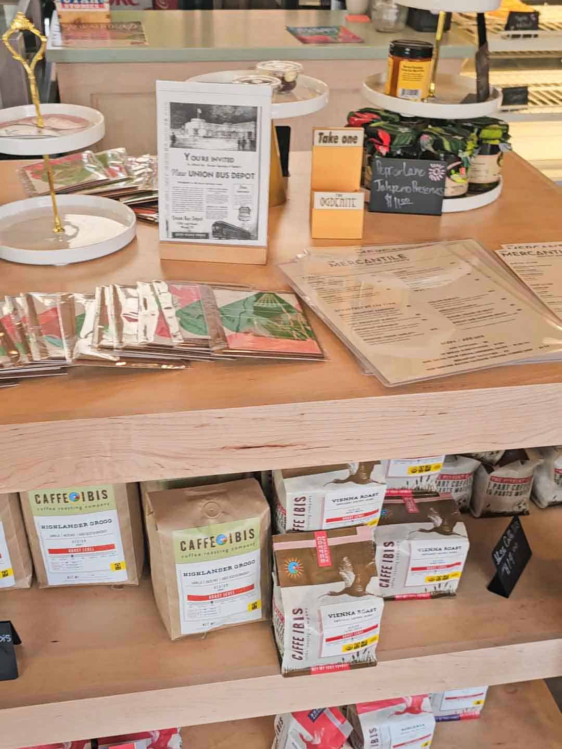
Q1. Find the distance between the jar with orange label and the camera. Roughly is fine. Write numbers in words.
A1. Six feet.

Q2. Looking at this photo, what's the depth of the highlander grogg coffee bag seen at [209, 555]? Roughly is fine. Write numbers in words.
A2. Five feet.

Q3. distance from camera to the white round tray seen at [282, 103]? Roughly is fine. Write numbers in words.
A3. Six feet.

Q4. What distance is pixel [213, 346] from the camera at? Roughly is fine. Write numbers in words.
A4. Five feet.

Q5. How far back from the lens is pixel [555, 241]? Roughly is fine. Write numbers in words.
A5. Six feet.

Q6. Quick one: depth of pixel [324, 529]? Roughly is fine. Write numbers in words.
A6. Five feet.

Q7. Estimate the camera's range to pixel [207, 212]. Roughly is fine. Write numbers in words.
A7. Five feet.

